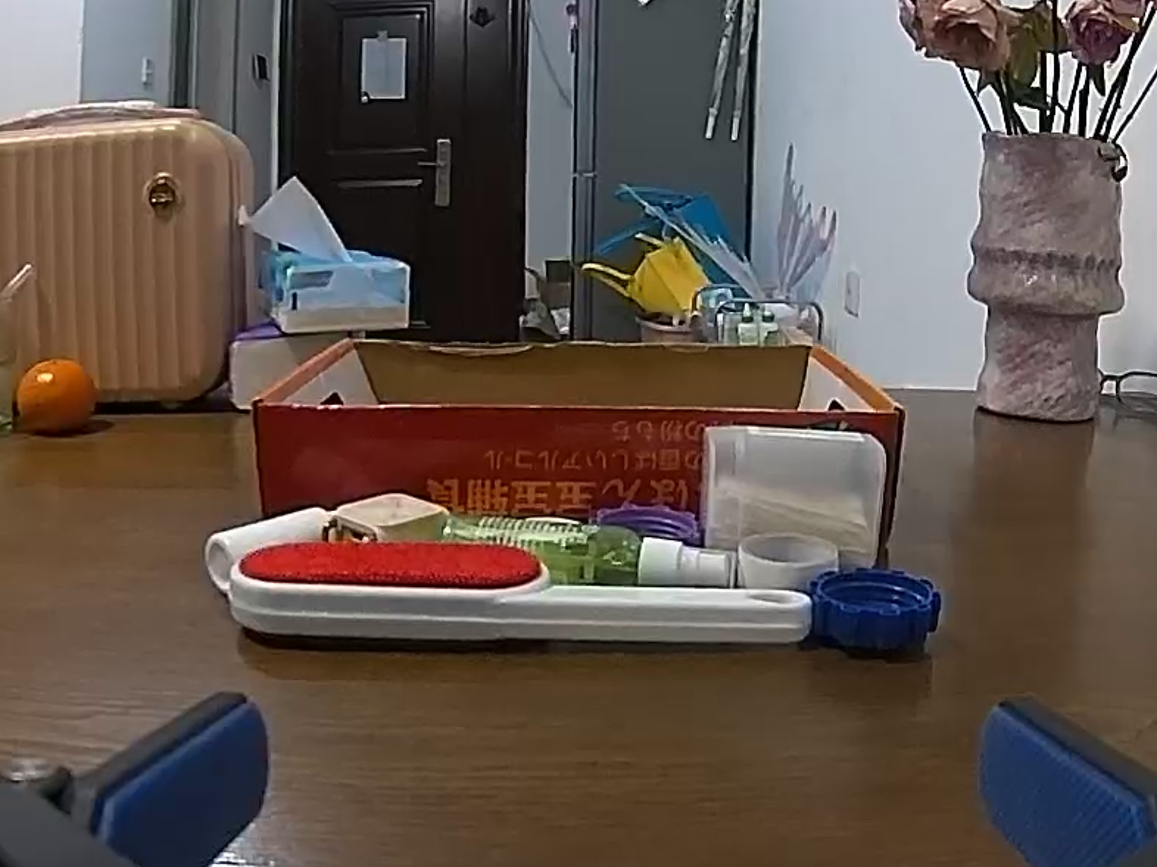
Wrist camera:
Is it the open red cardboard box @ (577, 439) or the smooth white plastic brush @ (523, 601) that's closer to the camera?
The smooth white plastic brush
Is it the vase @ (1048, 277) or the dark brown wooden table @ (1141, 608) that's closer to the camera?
The dark brown wooden table
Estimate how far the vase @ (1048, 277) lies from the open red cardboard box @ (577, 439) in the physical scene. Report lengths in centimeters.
49.8 centimeters
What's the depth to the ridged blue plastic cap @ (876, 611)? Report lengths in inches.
16.4 inches
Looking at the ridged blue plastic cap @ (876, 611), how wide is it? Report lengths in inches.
2.1 inches
